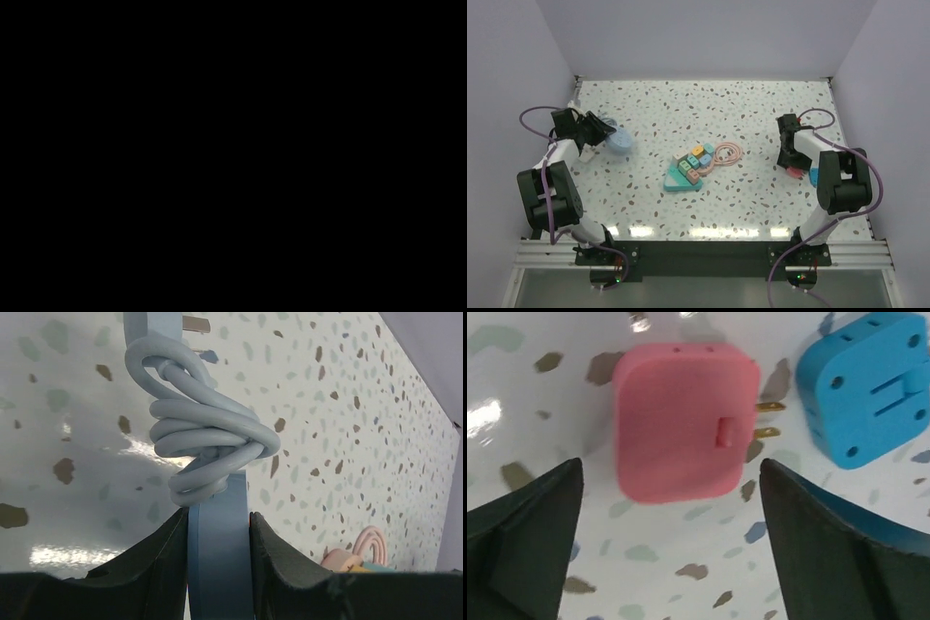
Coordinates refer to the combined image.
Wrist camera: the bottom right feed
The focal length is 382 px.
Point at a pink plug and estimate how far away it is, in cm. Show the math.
Pixel: (684, 422)
Edge pixels: (613, 423), (754, 423)
Span in the image = 754 - 613 = 141 px
Actual span: about 5.5 cm
Depth = focal length * actual span / span in the image = 382 * 5.5 / 141 = 14.9 cm
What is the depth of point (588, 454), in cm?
15.9
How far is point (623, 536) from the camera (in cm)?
18.5
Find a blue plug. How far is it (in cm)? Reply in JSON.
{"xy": [869, 392], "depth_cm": 15.9}
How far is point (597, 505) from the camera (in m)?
0.172
